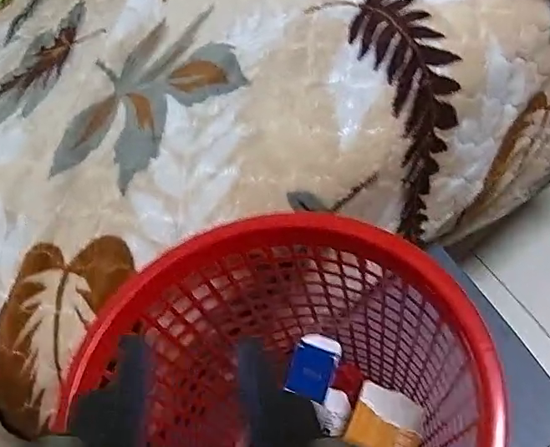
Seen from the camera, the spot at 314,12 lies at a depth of 350 millimeters.
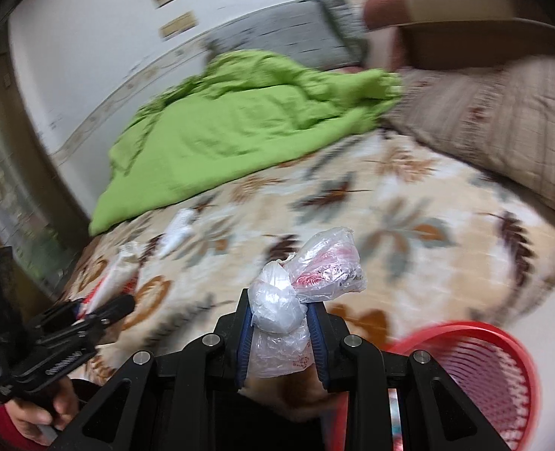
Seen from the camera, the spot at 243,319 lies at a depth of 94 millimeters.
